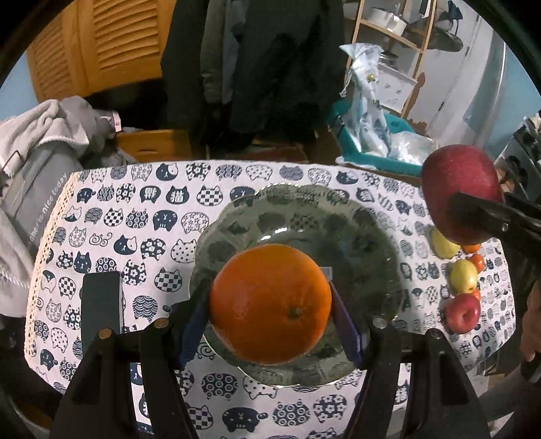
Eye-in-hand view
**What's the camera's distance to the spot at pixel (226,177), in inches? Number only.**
12.4

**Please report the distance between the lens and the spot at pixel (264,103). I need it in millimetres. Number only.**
434

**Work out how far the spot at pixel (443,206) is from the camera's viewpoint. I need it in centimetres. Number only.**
8.9

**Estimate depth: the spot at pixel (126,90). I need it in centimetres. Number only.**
48.8

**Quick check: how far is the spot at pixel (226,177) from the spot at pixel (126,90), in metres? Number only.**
0.632

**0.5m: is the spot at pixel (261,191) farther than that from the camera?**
No.

